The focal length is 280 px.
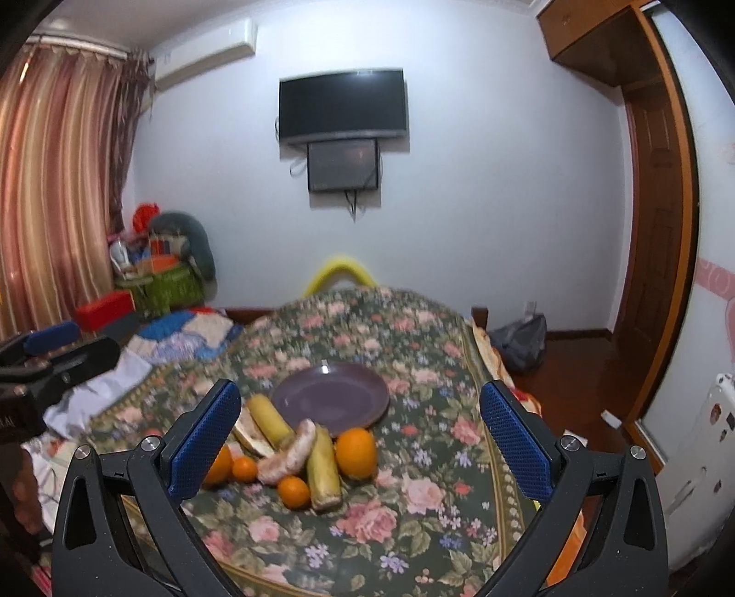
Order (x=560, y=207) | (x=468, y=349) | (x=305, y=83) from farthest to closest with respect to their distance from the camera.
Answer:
(x=560, y=207) > (x=305, y=83) > (x=468, y=349)

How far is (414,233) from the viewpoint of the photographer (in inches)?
62.36

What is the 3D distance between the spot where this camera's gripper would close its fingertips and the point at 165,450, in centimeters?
9.0

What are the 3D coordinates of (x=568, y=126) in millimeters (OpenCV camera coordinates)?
(1374, -1170, 1205)

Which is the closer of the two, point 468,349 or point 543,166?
point 468,349

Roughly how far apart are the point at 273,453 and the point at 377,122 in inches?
61.70

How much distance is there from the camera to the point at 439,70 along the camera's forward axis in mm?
1213

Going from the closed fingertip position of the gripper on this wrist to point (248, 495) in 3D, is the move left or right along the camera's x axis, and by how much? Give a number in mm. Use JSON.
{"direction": "left", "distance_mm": 128}

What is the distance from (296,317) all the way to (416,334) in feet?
1.156

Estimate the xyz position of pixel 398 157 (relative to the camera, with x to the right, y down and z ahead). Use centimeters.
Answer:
(21.9, -82.9, 144.3)

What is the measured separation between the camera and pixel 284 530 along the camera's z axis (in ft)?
0.703

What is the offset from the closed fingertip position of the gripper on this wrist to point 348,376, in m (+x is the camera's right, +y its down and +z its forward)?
(-0.020, 0.094, 0.376)

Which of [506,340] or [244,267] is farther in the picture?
[244,267]

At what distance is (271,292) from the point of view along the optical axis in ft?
5.847

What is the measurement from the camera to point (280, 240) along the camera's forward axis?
5.459ft

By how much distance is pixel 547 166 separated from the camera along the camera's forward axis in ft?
4.386

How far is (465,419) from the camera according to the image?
1.330 feet

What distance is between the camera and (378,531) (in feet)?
0.728

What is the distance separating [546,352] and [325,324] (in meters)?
1.640

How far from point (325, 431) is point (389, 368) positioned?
0.805ft

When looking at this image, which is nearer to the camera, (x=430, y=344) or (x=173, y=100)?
(x=430, y=344)

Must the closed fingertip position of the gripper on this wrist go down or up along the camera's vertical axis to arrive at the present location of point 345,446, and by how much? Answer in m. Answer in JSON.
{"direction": "down", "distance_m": 0.126}

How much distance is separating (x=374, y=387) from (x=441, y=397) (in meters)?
0.118

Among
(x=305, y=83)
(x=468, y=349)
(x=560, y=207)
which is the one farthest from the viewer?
(x=560, y=207)

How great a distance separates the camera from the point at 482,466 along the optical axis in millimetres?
311

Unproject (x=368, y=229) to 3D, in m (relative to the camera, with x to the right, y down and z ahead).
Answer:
(0.052, -0.434, 1.601)

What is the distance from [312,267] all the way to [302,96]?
1.053m
